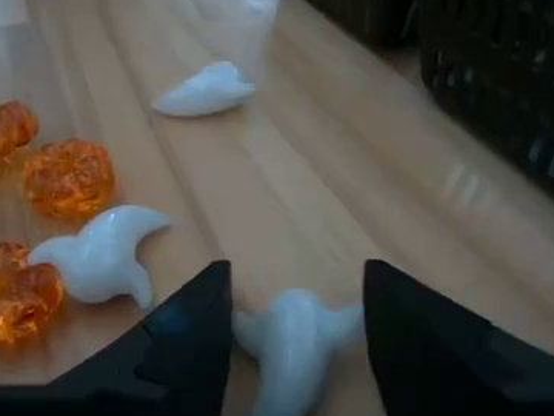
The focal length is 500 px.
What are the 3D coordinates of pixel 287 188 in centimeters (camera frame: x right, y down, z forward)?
(0.2, -0.5, 13.4)

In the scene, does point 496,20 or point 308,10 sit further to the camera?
point 308,10

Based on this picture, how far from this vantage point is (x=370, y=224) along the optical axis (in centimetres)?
12.6

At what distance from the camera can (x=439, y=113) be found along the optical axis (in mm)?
159

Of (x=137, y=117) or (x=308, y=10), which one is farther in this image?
(x=308, y=10)

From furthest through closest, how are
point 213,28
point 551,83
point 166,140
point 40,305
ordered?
1. point 213,28
2. point 166,140
3. point 551,83
4. point 40,305

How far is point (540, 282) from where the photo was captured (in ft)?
0.381

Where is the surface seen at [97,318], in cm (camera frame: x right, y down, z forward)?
(-3.8, 2.3, 10.5)

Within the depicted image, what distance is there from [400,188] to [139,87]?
0.091m

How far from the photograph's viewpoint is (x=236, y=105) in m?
0.158

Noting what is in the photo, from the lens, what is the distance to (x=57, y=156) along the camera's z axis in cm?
12.3

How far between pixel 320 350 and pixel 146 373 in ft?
0.138

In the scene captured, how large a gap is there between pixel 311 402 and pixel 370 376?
0.57 inches

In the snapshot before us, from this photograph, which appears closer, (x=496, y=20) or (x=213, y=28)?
(x=496, y=20)

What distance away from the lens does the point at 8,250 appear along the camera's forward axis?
102mm

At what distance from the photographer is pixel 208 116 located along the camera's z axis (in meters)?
0.154

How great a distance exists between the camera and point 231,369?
0.322ft

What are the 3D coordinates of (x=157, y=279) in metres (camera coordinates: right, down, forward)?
(-0.027, 0.016, 0.112)

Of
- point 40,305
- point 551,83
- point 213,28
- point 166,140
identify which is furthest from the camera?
point 213,28

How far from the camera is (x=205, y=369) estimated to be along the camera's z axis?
0.245ft

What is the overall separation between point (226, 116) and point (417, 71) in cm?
7.1

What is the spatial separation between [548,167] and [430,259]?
0.041 m
